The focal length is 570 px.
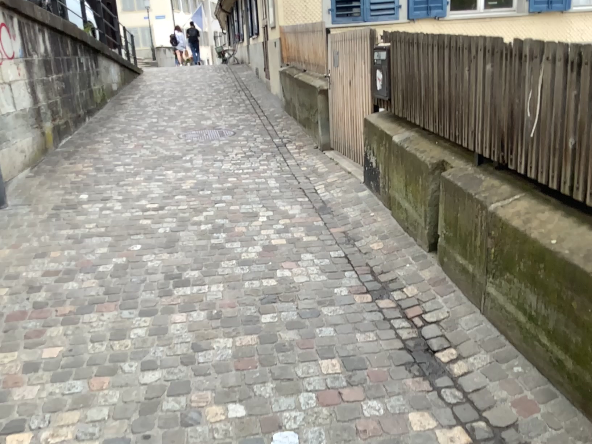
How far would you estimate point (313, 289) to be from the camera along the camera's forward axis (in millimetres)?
3187

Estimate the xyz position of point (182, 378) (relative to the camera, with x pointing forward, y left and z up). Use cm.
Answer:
(243, 48, -66)

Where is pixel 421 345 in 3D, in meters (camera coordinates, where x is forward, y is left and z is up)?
(2.59, -0.57, -0.56)

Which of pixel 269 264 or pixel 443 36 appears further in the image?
pixel 269 264

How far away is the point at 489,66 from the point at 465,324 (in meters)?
1.23

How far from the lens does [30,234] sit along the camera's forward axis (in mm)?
4093

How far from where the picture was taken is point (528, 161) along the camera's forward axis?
249 centimetres

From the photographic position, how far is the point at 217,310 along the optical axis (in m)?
2.98

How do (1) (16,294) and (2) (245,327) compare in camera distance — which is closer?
(2) (245,327)

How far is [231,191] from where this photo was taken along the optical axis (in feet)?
16.3

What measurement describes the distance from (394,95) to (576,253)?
2.35 meters

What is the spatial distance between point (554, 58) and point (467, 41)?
0.75 meters

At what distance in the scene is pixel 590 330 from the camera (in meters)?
1.97

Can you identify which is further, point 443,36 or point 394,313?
point 443,36

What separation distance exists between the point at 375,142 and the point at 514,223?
85.3 inches

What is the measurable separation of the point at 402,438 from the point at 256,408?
568 mm

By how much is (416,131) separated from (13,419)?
2.86m

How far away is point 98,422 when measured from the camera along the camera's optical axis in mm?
2184

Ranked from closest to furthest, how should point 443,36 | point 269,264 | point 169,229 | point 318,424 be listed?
point 318,424 → point 443,36 → point 269,264 → point 169,229

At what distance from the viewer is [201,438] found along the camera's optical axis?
6.81ft

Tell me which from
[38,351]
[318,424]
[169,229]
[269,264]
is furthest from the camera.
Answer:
[169,229]

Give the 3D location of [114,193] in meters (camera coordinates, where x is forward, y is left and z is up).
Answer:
(4.99, 1.57, 0.24)

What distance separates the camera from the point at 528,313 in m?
2.33
